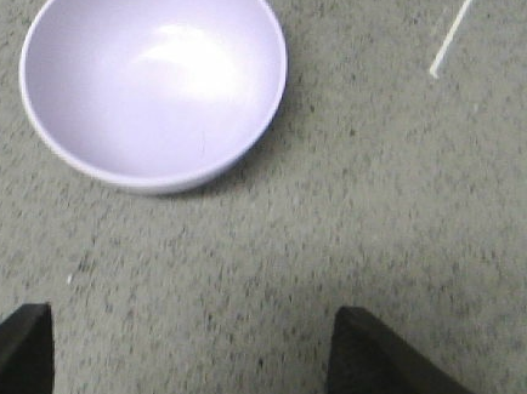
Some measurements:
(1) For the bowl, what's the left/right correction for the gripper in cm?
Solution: Left 2.3 centimeters.
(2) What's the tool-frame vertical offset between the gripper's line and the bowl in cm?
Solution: Up 1.7 centimeters.
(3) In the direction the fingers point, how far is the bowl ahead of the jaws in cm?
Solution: 25.3 centimeters.
